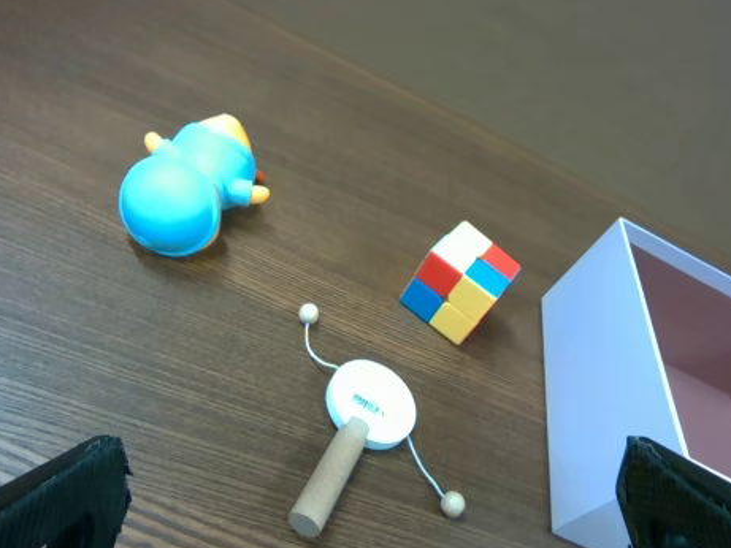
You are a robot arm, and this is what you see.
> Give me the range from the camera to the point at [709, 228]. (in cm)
63.5
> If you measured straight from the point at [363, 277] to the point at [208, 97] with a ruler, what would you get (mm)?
208
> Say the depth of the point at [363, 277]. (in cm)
34.6
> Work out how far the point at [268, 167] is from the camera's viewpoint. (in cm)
39.0
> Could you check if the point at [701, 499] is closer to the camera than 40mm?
no
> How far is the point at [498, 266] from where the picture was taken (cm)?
32.6
